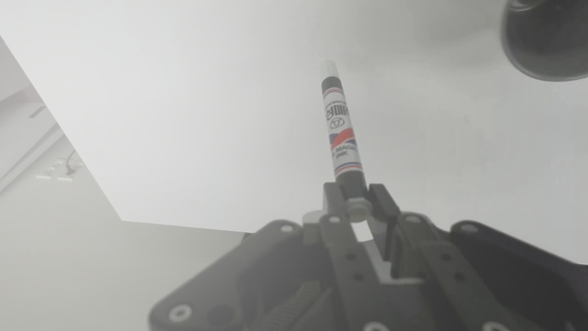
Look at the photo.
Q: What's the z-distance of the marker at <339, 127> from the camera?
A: It's roughly 20.6 cm from the lens.
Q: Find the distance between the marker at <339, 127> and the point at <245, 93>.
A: My estimate is 25.4 cm.
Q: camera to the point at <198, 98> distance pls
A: Estimated at 45.4 cm.
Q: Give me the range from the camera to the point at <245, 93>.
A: It's 43.3 cm away.
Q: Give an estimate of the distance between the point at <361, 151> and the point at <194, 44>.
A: That's roughly 24.9 cm.
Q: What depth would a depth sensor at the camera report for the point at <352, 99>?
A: The point at <352, 99> sits about 40.5 cm away.
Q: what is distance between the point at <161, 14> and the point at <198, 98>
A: 10.8 cm
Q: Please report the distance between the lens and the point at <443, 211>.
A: Looks like 48.1 cm.
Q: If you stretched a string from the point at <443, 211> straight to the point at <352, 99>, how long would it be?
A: roughly 21.7 cm
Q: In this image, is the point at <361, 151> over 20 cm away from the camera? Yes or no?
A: Yes.
